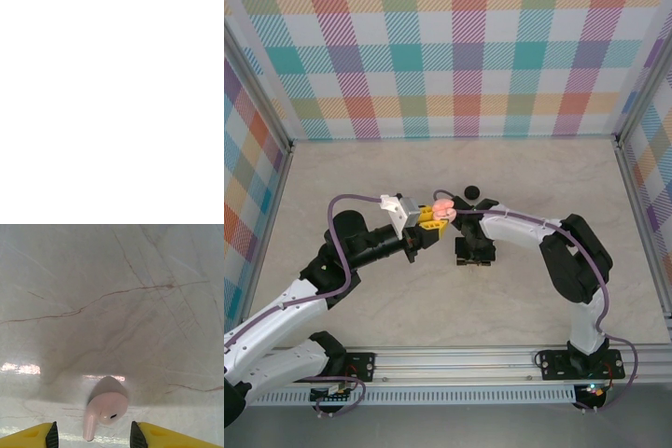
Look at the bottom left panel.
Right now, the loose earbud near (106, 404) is 15 mm from the gripper tips.
